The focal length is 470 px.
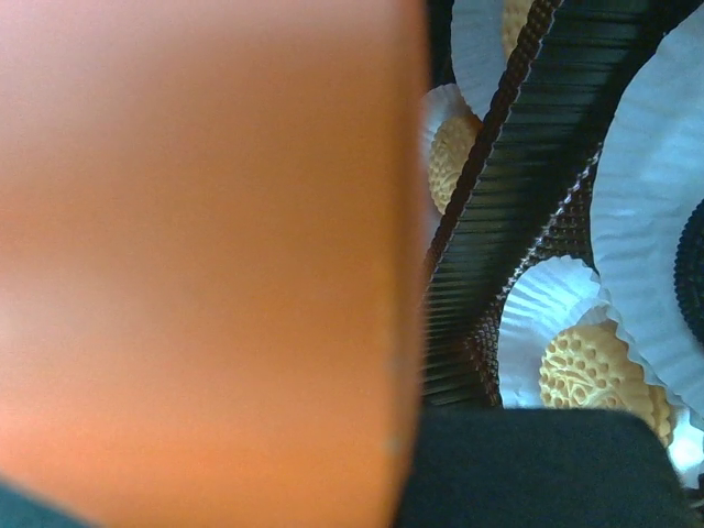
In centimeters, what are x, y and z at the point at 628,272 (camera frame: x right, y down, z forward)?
(7.8, 0.2, 13.3)

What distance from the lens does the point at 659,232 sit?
0.129 meters

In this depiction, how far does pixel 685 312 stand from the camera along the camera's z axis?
0.406 ft

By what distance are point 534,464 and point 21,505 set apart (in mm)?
33

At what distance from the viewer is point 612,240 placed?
13.5cm

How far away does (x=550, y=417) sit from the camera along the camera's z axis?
34mm

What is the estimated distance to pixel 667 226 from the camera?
12.8cm

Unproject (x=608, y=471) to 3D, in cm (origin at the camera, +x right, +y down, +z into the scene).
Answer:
(1.7, 1.4, 3.2)

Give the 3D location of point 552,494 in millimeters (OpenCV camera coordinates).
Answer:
(13, 15, 30)

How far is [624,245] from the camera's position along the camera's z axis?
13.4 cm

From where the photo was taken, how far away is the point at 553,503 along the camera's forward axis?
0.098 ft

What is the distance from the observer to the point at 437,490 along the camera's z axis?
1.20 inches

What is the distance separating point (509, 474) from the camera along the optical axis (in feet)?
0.102
